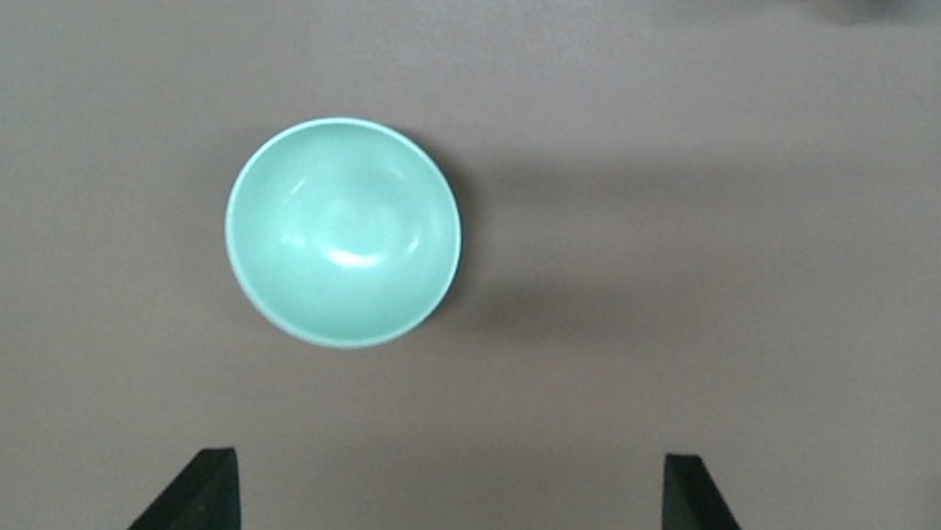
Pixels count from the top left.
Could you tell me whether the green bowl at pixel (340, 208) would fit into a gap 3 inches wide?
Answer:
No
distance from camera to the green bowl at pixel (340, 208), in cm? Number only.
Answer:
45.6
